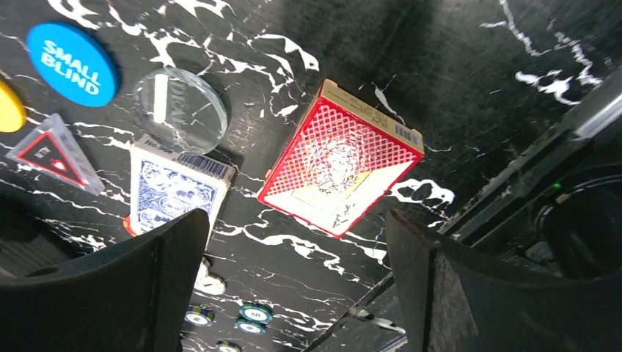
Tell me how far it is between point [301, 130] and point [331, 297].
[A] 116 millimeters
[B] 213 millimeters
[B]
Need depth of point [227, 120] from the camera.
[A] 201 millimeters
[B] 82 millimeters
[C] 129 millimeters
[A]
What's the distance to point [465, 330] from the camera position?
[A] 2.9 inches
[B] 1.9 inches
[A]
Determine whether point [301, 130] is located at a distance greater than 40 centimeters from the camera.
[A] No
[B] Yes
[A]
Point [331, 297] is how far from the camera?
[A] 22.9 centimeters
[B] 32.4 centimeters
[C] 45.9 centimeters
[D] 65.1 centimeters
[B]
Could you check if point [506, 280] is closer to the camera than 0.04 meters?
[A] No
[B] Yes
[A]
